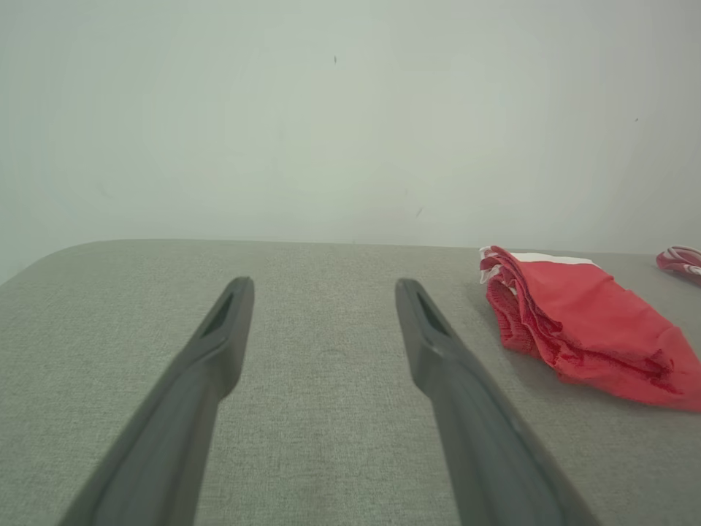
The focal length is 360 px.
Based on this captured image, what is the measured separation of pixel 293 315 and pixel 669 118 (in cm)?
83.2

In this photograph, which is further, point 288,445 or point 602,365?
point 602,365

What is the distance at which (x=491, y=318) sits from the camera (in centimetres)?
35.5

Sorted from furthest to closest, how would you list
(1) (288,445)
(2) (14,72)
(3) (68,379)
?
(2) (14,72)
(3) (68,379)
(1) (288,445)

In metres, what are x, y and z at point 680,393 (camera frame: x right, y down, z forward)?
(0.239, 0.094, 0.264)

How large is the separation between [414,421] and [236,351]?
0.193m

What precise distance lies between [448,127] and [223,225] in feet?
1.461

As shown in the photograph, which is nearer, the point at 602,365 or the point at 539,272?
the point at 602,365

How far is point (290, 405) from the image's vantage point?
237 mm

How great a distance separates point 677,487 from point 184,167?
0.700 metres

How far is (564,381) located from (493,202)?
49.7cm

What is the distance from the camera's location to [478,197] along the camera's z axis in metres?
0.714

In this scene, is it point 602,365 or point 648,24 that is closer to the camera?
point 602,365

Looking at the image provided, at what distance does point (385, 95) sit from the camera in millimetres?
611

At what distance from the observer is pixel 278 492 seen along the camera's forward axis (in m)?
0.190

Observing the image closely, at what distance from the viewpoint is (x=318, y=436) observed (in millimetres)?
222

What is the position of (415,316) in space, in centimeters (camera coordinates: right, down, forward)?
(1.7, 1.4, 9.3)

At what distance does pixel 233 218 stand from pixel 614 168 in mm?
748

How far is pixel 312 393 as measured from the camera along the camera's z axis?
0.816 ft

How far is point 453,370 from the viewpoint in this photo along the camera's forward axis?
3.07 inches

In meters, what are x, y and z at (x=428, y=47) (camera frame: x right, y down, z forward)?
(0.126, -0.350, 0.592)

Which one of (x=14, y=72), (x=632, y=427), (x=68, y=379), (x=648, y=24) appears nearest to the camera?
(x=68, y=379)

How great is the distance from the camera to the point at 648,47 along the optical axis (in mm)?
652
